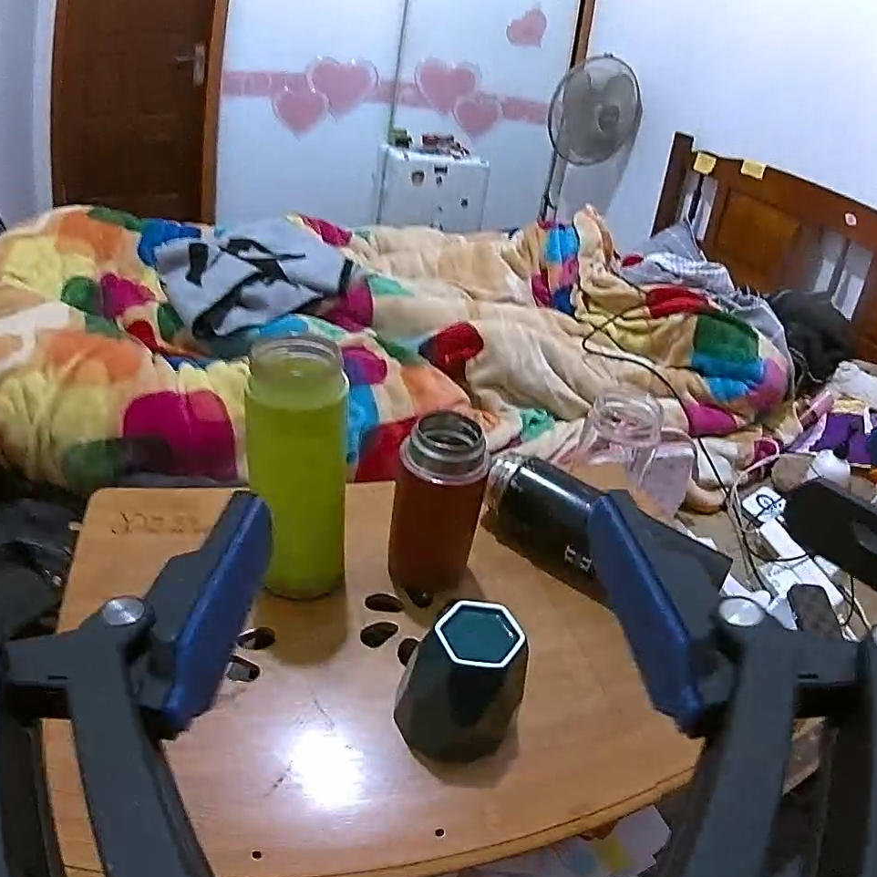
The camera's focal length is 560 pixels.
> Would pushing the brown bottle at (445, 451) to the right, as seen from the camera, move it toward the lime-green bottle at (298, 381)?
No.
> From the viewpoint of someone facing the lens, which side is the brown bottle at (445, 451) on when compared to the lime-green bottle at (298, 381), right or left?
Left.
